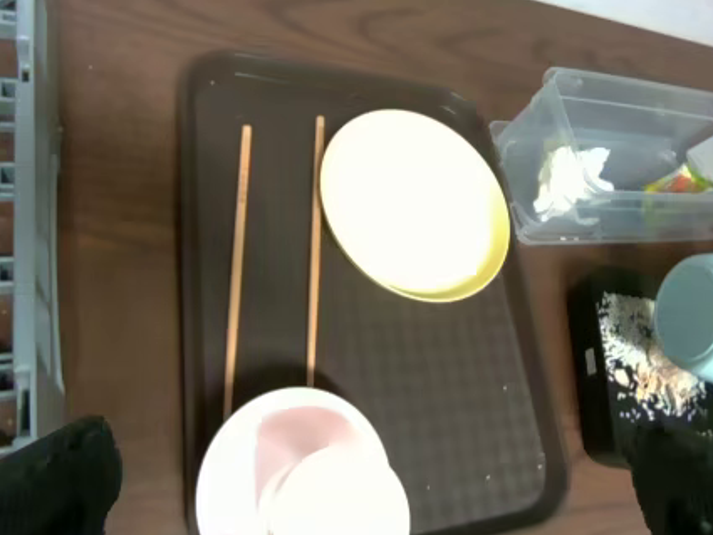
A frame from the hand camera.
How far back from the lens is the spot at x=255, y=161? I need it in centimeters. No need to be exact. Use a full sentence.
Looking through the camera, the spot at x=255, y=161 is about 44 centimeters away.
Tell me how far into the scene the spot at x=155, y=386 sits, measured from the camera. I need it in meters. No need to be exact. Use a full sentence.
The distance from the camera to the spot at x=155, y=386 is 0.36 meters.
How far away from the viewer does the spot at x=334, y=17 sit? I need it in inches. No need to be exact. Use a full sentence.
From the lens, the spot at x=334, y=17 is about 21 inches away.
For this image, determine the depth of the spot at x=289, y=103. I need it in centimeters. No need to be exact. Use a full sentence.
The camera is separated from the spot at x=289, y=103 by 48 centimeters.
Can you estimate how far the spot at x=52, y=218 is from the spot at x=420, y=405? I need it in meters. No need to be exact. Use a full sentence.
The distance from the spot at x=420, y=405 to the spot at x=52, y=218 is 0.29 meters.
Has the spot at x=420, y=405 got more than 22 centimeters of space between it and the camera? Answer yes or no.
Yes
